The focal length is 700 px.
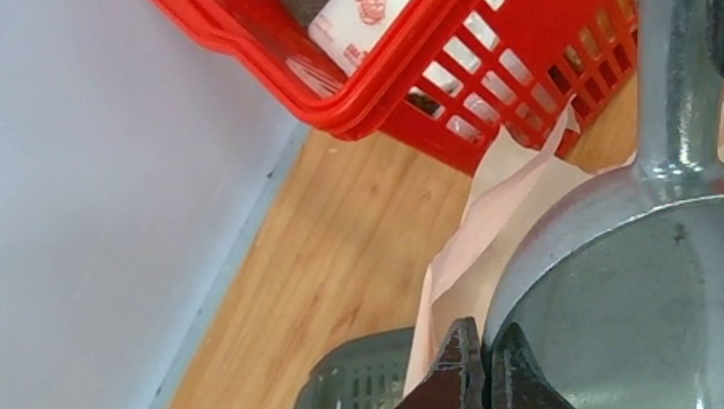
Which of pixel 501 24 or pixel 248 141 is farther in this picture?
pixel 248 141

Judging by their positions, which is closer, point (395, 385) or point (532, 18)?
point (532, 18)

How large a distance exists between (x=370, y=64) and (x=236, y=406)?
400mm

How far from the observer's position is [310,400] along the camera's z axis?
469 millimetres

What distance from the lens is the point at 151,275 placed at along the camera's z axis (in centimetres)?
64.5

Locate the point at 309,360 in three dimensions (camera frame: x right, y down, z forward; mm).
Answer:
(-42, 129, 583)

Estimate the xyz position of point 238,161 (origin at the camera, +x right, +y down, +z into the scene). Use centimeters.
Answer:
(-10.9, -3.8, 66.9)

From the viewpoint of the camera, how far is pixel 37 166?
1.804ft

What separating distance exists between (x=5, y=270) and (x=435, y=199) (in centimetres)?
32.0

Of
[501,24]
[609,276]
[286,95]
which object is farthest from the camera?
[501,24]

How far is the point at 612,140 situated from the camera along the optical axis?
0.488 m

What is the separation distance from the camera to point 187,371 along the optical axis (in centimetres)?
65.9

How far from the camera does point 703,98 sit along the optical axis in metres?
0.104

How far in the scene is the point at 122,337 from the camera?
64.4cm

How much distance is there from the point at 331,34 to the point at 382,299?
20.9 cm

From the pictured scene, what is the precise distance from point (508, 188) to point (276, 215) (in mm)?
448

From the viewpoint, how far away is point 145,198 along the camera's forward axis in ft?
2.023

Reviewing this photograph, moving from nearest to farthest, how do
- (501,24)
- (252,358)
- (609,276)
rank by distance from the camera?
(609,276), (501,24), (252,358)

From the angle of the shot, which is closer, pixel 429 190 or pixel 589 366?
pixel 589 366

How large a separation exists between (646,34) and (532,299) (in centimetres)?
5.6

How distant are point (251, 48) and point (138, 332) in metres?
0.382

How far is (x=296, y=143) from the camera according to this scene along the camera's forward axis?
67.3cm

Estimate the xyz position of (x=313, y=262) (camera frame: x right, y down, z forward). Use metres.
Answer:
(-0.039, 0.050, 0.613)
